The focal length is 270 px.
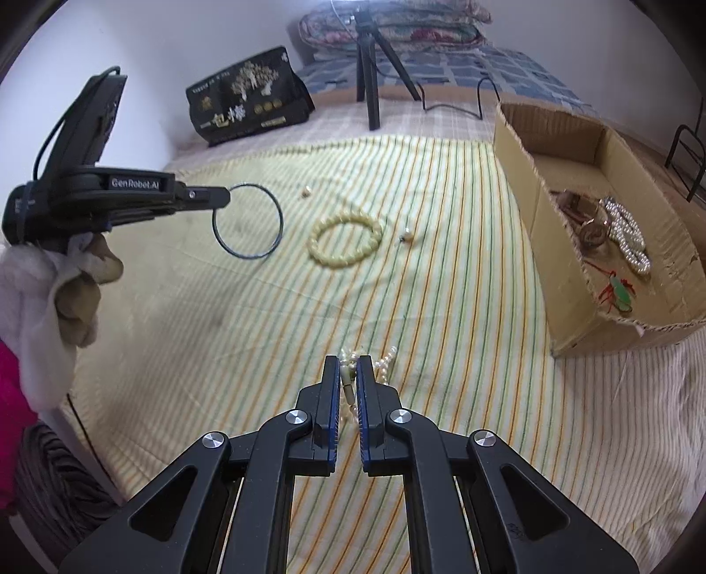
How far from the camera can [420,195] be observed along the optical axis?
23.7 centimetres

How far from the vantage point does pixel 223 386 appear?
0.602 ft

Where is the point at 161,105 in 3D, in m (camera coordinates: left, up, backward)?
(0.437, 0.442, -0.409)

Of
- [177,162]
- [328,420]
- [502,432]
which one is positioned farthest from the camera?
[177,162]

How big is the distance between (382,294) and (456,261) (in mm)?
62

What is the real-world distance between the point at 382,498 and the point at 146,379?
0.235m

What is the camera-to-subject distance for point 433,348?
0.543ft

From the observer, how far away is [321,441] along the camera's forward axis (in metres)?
0.068

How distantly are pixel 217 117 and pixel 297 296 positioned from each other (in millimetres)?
437

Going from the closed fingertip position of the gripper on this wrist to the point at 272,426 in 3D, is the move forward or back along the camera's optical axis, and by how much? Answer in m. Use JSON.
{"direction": "back", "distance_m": 0.063}

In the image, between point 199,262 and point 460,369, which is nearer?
point 460,369

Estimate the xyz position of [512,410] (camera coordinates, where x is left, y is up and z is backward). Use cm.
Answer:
(-10.0, -7.1, -13.2)

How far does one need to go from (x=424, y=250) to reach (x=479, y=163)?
14.3 centimetres

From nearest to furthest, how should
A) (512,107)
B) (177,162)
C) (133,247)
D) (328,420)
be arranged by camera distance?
(328,420), (512,107), (133,247), (177,162)

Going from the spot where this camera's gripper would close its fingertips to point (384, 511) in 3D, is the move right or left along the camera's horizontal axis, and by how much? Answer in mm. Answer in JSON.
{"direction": "right", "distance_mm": 20}

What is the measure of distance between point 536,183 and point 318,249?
7.16 inches

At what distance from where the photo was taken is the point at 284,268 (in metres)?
0.226

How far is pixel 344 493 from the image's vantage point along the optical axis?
0.428 feet

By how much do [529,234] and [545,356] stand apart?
10.1cm

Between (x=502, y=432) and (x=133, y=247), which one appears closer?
(x=502, y=432)

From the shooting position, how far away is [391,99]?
38.5 cm

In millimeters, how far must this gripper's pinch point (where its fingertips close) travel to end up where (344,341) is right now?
52

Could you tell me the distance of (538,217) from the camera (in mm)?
155

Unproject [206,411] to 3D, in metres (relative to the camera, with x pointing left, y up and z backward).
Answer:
(0.109, -0.091, -0.175)

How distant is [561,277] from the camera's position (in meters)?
0.128

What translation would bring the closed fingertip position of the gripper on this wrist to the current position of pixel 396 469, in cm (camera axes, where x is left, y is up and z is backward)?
(-1.2, -1.2, 6.7)

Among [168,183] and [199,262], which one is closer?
[168,183]
